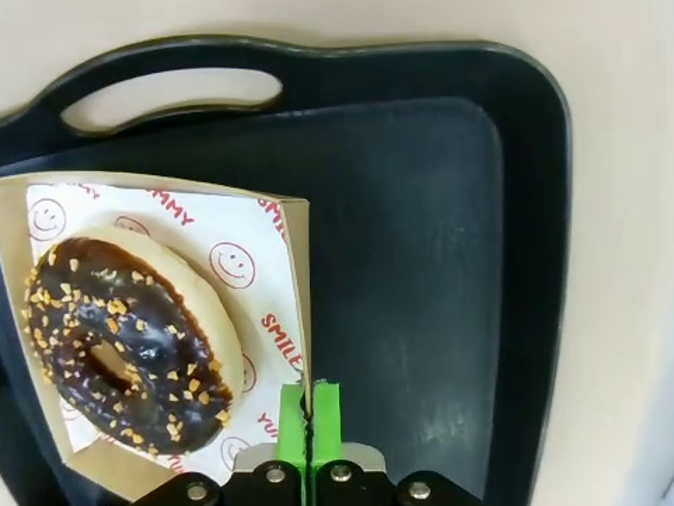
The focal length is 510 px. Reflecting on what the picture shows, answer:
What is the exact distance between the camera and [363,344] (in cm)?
22.0

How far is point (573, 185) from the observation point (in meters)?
0.20

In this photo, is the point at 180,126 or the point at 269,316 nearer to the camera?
the point at 269,316

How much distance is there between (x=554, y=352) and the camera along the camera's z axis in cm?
19.5

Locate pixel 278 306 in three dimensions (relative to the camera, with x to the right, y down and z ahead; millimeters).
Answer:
(-17, 16, 147)

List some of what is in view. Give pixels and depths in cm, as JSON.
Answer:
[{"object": "brown chocolate donut", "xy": [131, 345], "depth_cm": 14.6}]

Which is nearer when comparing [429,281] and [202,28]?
[202,28]

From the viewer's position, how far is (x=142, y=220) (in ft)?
0.48

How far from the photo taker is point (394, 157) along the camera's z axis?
19.4cm

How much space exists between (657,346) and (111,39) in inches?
11.71

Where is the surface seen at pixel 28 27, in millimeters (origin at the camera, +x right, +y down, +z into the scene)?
(-130, -99, 175)

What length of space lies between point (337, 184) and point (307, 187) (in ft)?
0.04

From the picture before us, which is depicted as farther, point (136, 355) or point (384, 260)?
point (384, 260)

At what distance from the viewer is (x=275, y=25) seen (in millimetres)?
180

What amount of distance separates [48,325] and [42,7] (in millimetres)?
134

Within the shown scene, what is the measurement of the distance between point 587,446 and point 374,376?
139mm

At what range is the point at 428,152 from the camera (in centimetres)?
19.3

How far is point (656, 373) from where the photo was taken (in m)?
0.24
